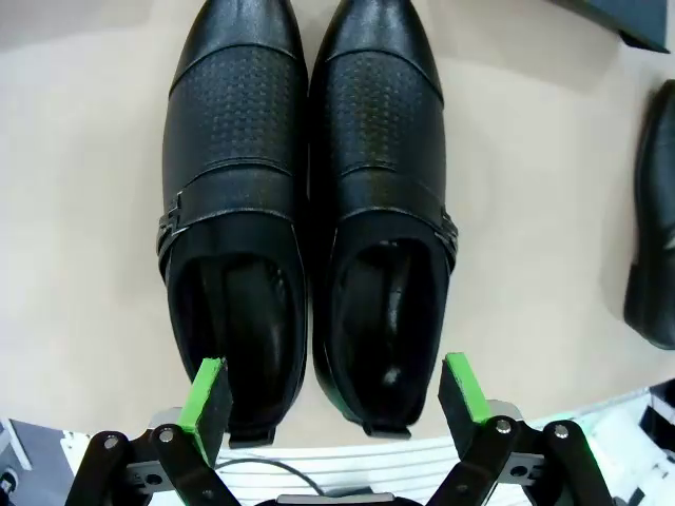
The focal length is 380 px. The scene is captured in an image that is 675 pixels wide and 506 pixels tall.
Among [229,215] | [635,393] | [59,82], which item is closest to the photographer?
[229,215]

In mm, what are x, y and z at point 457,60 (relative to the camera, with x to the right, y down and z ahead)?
(87, -144, 243)

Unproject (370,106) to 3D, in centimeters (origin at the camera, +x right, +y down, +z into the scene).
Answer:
(1.7, -7.8, 18.6)

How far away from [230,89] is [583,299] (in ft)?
1.125

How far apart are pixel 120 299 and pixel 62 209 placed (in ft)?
0.261

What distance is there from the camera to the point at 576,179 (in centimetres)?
28.0

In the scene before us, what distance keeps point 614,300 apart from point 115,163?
1.505 ft

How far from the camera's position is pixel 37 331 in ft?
0.784

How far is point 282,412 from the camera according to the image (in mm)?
185

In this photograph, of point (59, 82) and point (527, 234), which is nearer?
point (59, 82)

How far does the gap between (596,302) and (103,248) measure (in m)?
0.430

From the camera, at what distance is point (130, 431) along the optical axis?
27.1 centimetres

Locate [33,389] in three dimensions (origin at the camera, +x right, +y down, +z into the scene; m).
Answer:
(-0.271, 0.117, 0.249)

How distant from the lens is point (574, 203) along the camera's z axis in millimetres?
285

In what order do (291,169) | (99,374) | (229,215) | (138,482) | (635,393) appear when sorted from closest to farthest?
(138,482) < (229,215) < (291,169) < (99,374) < (635,393)

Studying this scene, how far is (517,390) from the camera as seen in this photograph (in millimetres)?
321

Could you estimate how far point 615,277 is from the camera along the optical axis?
0.314 metres

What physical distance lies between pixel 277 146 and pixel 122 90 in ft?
0.451

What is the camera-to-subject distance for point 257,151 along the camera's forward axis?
166 millimetres

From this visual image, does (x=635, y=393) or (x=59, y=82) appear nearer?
(x=59, y=82)

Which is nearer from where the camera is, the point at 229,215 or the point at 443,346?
the point at 229,215

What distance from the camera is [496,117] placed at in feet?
0.844

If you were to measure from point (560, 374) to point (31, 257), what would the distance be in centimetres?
48.4
